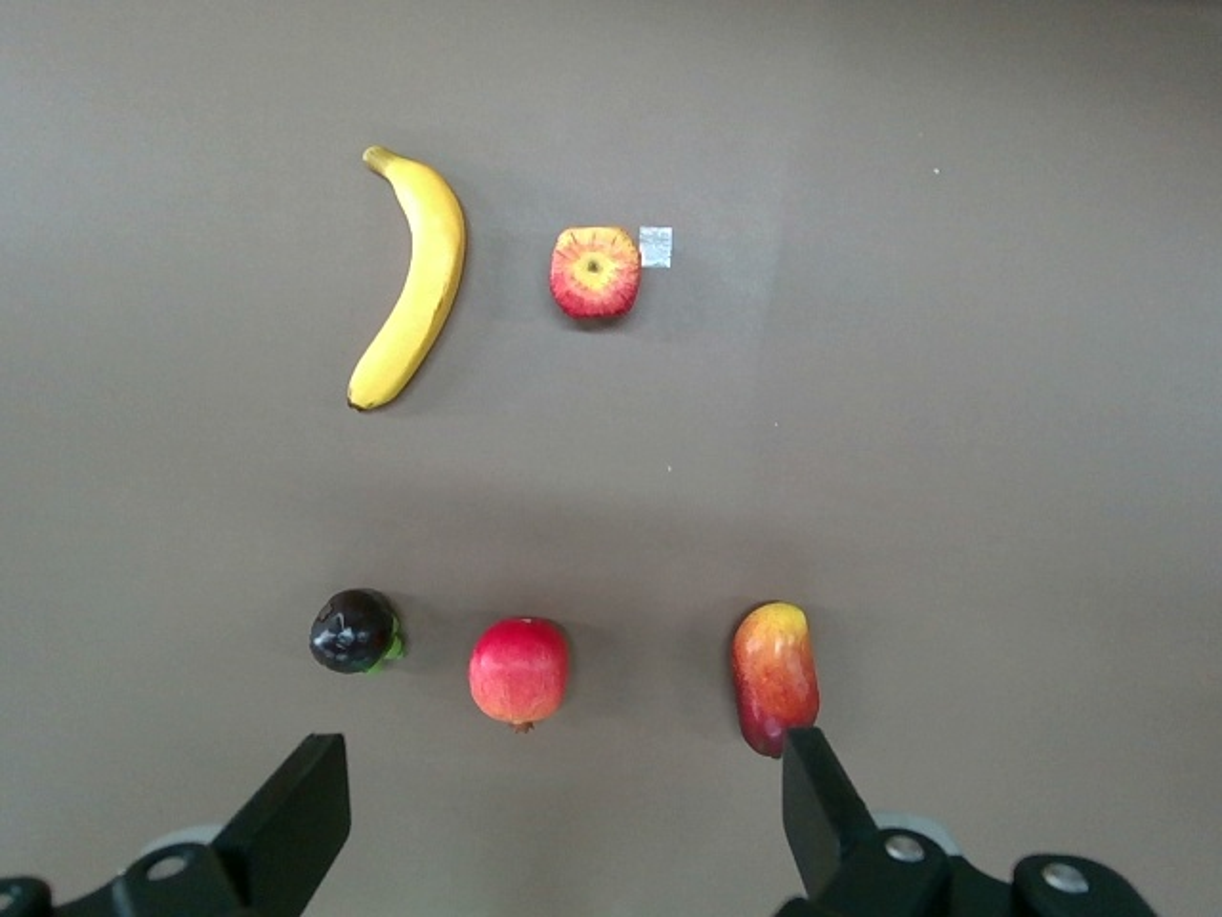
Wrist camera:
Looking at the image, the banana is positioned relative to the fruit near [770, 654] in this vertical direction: up.
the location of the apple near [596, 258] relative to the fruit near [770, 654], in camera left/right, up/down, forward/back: 12.9 centimetres left, 28.1 centimetres up and 5.6 centimetres back
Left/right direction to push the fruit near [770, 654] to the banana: left.
